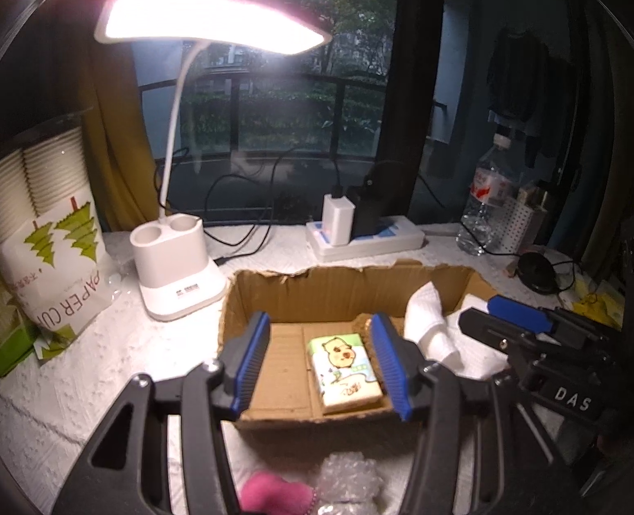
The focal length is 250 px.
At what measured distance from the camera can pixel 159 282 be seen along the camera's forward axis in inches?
9.63

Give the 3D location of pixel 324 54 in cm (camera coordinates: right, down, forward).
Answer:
(1.3, -36.7, 34.3)

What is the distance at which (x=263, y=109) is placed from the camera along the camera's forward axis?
1.262ft

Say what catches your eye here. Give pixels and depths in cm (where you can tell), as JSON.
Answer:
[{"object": "lit desk lamp", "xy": [177, 270], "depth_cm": 25.7}, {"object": "power strip", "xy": [366, 241], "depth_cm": 35.5}, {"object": "cartoon animal", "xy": [340, 352], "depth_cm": 19.7}, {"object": "open cardboard box", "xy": [341, 286], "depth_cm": 23.2}, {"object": "paper cup pack", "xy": [55, 245]}]

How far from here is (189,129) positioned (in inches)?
14.17

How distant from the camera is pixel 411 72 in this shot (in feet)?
1.101

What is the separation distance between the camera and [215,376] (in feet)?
0.239

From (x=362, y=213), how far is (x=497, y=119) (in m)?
1.671

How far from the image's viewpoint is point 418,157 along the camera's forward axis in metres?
0.438

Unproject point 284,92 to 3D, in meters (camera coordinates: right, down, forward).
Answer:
(-0.059, -0.294, 0.376)

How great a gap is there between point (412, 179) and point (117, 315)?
540 millimetres

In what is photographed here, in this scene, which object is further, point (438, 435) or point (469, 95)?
point (469, 95)

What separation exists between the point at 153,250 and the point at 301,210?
1.061ft

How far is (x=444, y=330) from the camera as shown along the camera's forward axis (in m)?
0.188

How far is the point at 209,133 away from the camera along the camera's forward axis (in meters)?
0.379

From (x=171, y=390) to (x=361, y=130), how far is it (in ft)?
1.654

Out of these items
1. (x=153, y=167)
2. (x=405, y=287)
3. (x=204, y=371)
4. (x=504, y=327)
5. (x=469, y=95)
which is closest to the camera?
(x=204, y=371)

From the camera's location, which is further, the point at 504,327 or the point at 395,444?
the point at 395,444
